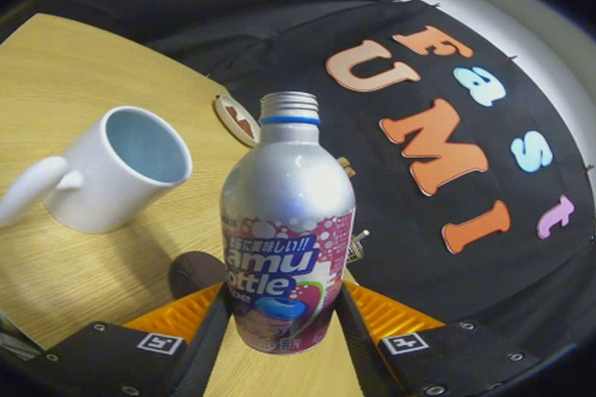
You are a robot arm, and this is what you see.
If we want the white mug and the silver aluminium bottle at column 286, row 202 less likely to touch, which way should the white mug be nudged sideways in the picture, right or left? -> left
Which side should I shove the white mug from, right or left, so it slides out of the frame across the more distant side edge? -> left
